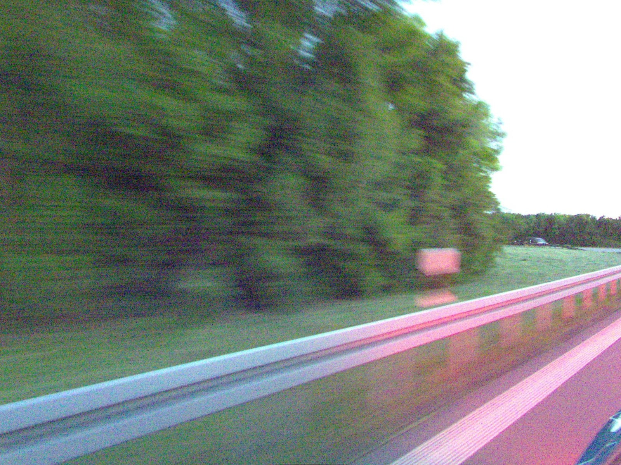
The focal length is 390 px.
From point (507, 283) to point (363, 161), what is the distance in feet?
30.1

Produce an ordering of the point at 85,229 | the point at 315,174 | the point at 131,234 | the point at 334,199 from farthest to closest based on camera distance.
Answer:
the point at 334,199 → the point at 315,174 → the point at 85,229 → the point at 131,234

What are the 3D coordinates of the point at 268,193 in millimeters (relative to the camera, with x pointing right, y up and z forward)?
(-849, 767, 7840)

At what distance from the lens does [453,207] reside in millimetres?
15173

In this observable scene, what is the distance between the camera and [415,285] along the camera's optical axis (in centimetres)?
1236

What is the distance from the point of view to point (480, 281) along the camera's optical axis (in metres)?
15.5

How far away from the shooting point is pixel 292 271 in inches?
320

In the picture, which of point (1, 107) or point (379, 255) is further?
point (379, 255)

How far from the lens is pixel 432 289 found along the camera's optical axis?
12427 millimetres

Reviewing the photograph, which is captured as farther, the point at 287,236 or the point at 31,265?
the point at 287,236

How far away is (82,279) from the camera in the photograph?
19.8 feet

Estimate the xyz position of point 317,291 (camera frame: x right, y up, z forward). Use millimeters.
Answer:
(173, -1369, 9376)

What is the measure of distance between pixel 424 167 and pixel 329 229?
5773mm

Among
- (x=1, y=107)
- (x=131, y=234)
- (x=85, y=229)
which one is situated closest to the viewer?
(x=1, y=107)

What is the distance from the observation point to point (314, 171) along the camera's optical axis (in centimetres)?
861

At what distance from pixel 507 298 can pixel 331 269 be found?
15.2 ft

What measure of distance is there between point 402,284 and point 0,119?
31.2 feet

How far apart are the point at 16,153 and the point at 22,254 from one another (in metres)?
1.42

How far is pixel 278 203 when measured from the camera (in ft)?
26.3

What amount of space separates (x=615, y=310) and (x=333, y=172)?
6.38 metres

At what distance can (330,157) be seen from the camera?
8374mm

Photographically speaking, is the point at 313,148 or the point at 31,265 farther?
the point at 313,148

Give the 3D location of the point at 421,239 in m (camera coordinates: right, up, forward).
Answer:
(3.47, -0.21, 11.96)
